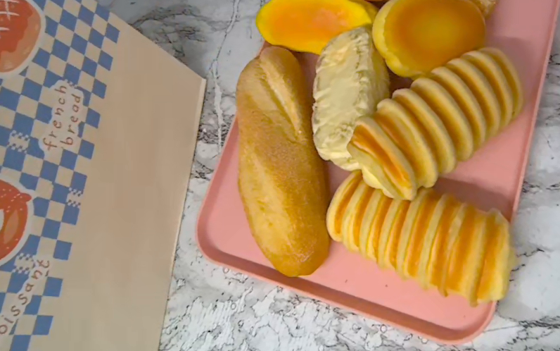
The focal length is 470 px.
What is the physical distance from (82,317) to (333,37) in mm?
280

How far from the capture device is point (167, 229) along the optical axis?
1.492ft

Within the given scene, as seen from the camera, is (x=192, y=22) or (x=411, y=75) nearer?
(x=411, y=75)

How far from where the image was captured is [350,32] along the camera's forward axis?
0.396 m

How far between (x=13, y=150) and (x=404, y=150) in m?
0.246

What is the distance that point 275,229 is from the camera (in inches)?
14.95

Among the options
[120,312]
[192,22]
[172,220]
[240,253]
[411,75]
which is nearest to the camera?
[411,75]

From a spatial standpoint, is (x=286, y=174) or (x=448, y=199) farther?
(x=286, y=174)

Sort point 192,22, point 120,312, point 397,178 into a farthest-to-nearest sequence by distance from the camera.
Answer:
1. point 192,22
2. point 120,312
3. point 397,178

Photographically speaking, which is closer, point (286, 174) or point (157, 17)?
point (286, 174)

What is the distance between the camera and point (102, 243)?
0.393m

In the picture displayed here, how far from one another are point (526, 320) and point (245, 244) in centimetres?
24.0

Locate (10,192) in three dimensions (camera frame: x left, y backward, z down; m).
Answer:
(0.160, -0.338, 0.009)

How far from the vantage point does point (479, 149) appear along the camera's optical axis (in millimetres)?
358

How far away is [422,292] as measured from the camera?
1.146ft

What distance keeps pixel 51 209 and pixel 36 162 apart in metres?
0.031

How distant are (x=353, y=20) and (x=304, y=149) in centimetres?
11.5

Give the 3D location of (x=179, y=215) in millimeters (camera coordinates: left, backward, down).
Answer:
(87, -472, 34)

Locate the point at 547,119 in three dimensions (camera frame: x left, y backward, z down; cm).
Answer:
(-21.5, -34.2, -4.2)

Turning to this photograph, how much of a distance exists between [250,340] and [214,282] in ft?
0.196

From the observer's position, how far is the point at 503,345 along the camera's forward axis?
0.315 m

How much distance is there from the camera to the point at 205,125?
1.641 feet

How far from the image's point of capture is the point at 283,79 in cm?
41.1
